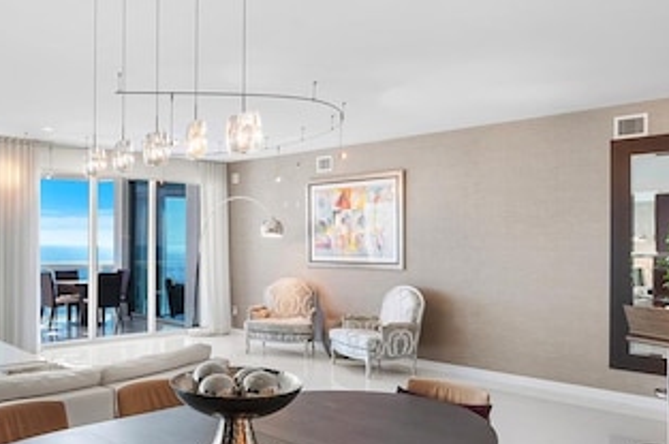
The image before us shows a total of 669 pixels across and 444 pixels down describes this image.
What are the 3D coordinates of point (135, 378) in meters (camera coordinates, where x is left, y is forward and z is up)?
(1.12, 3.26, -0.89)

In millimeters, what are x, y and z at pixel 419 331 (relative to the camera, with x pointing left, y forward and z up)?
(-893, 7101, -1244)

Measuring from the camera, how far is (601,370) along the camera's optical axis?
239 inches

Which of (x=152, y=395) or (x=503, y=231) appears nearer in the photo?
(x=152, y=395)

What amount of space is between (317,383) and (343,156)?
2875 mm

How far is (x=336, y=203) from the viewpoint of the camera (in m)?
8.13

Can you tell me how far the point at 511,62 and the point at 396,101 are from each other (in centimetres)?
120

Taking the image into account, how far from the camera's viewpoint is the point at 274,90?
512 cm

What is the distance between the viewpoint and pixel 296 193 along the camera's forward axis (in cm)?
868

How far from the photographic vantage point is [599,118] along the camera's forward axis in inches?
245

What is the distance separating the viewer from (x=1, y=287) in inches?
268

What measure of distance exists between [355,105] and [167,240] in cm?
474

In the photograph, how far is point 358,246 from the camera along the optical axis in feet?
25.9

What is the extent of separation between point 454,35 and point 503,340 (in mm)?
3651

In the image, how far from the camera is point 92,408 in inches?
116

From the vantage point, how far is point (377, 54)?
4.35m

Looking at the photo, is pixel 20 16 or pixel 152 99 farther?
pixel 152 99

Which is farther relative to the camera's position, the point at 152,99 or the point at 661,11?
the point at 152,99

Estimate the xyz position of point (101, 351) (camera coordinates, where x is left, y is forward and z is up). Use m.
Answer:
(3.08, 7.59, -1.71)

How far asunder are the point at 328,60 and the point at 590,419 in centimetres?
357

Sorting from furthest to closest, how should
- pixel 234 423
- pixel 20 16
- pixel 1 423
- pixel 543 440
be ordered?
1. pixel 543 440
2. pixel 20 16
3. pixel 1 423
4. pixel 234 423

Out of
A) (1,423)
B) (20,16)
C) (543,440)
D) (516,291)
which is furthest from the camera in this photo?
(516,291)

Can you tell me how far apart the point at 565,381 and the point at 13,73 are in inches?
220
